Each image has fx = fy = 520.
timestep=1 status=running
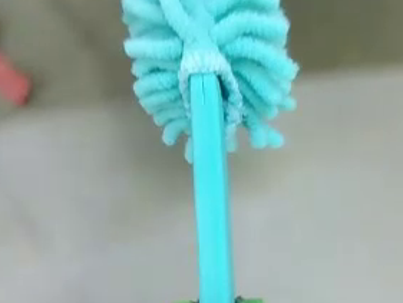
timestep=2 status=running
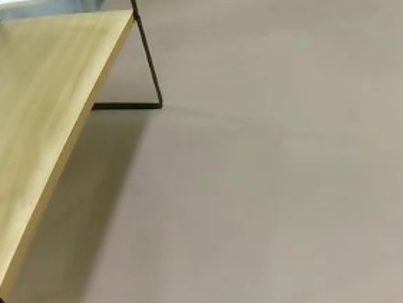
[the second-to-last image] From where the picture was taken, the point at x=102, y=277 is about 11.7in away.
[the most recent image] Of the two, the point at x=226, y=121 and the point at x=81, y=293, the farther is the point at x=226, y=121.
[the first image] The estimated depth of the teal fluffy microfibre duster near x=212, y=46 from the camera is 6.2in.
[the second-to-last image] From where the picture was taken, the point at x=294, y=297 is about 11.9in away.
